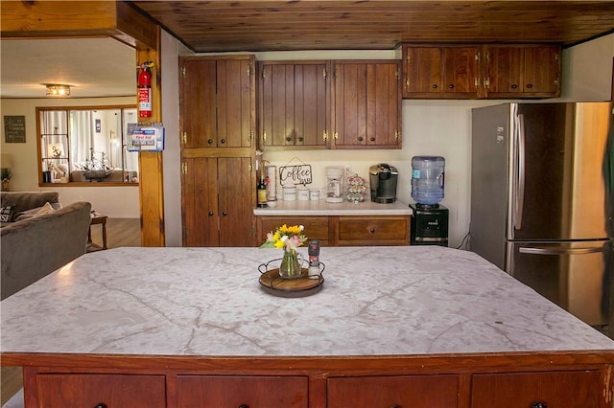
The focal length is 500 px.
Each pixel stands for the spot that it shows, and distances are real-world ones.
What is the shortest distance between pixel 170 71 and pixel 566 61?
326cm

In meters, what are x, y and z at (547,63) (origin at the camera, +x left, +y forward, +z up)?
(-1.99, 4.16, 1.16)

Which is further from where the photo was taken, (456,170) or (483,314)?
(456,170)

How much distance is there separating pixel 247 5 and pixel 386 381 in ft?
7.85

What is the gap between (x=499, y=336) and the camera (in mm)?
1419

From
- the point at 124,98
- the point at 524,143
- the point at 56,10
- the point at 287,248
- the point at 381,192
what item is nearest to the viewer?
the point at 287,248

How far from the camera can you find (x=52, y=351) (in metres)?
1.34

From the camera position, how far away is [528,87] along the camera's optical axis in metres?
4.18

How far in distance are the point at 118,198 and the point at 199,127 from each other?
21.4 ft

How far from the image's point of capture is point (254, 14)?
3.19 meters

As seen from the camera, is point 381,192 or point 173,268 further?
point 381,192

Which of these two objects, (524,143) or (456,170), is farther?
(456,170)

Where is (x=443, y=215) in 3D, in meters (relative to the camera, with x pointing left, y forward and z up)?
(-1.11, 4.07, -0.10)

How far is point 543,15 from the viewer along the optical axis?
3.26 metres

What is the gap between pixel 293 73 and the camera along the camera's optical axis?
13.8 feet

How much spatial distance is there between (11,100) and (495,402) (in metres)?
10.8

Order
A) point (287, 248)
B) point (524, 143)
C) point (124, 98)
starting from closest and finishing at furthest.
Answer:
point (287, 248), point (524, 143), point (124, 98)

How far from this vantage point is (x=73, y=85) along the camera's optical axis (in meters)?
8.08

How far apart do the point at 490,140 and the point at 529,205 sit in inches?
24.3

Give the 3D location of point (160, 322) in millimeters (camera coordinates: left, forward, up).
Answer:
(448, 1537, -363)

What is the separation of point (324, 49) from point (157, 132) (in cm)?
174

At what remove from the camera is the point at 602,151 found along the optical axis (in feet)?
11.8

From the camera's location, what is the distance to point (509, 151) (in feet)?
11.9
